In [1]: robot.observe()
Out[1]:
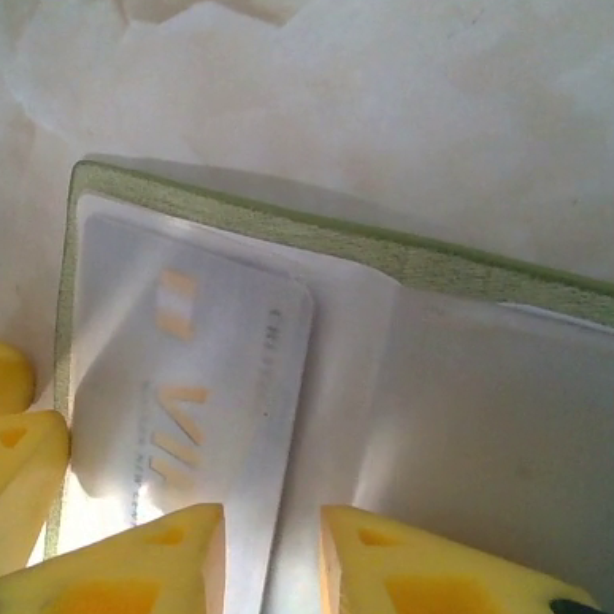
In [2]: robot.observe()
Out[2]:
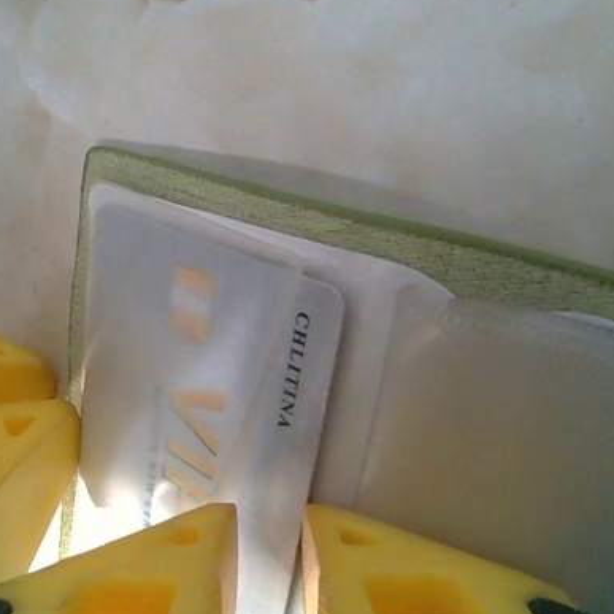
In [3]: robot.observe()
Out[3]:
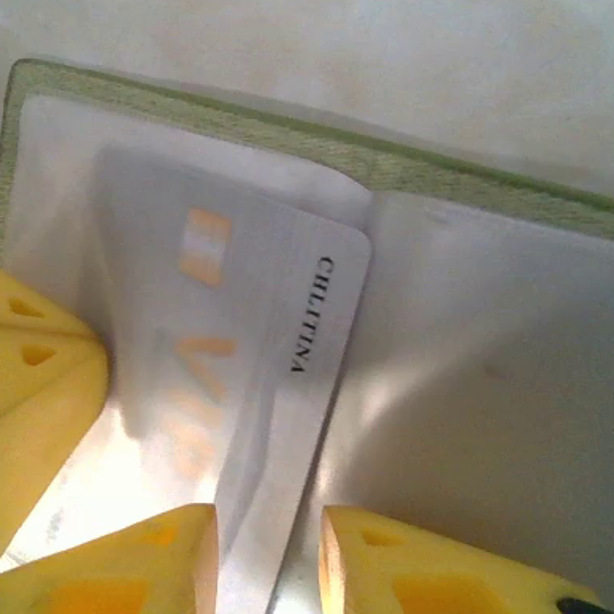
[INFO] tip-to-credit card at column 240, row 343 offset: left by 5 mm, up by 21 mm, forward by 21 mm
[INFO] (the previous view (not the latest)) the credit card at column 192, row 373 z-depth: 105 mm
